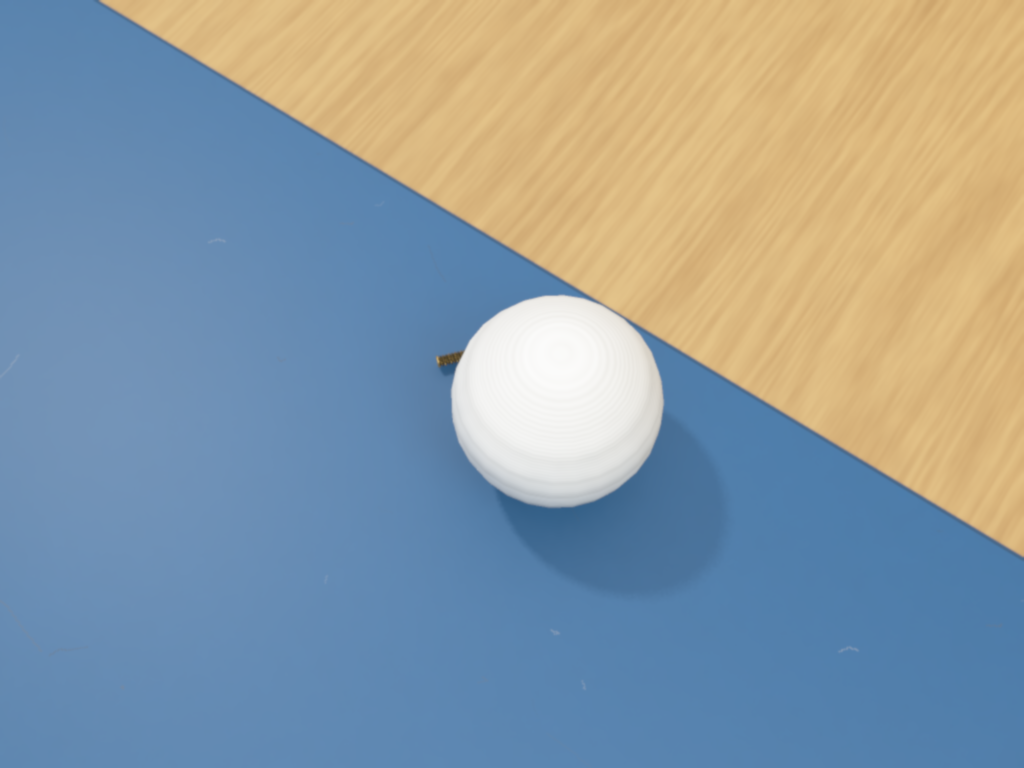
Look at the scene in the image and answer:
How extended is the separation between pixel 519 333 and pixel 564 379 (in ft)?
0.045

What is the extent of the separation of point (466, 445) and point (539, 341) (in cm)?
2.7

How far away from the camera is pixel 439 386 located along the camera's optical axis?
0.915 ft

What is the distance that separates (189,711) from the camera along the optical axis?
0.811 feet

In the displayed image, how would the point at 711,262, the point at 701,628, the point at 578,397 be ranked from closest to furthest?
1. the point at 578,397
2. the point at 701,628
3. the point at 711,262

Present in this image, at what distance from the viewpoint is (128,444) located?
0.273 m

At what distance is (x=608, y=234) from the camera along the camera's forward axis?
1281 mm

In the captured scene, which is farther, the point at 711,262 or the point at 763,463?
the point at 711,262

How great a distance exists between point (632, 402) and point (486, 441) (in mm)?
29

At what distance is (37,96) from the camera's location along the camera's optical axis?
315 mm

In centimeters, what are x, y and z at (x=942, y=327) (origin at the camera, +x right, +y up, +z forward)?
(43.4, 5.7, 123.4)

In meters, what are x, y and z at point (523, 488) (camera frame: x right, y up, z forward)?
(0.002, -0.021, 0.242)

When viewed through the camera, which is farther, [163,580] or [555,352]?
[163,580]

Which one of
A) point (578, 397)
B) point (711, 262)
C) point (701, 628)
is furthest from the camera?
point (711, 262)

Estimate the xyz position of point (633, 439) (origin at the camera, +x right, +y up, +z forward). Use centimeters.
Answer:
(2.4, -1.1, 23.9)

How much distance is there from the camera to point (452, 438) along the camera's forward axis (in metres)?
0.273

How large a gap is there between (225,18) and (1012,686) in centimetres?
132.5

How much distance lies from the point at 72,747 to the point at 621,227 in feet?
3.563

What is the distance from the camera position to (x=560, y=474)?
23.7 cm

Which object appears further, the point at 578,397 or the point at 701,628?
the point at 701,628

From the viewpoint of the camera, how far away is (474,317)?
0.287m

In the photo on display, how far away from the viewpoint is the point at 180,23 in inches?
55.25

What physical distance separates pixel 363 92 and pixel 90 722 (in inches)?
46.63
